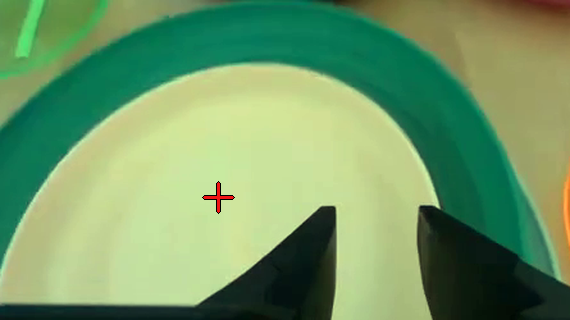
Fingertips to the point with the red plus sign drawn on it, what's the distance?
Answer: 13.1 centimetres.
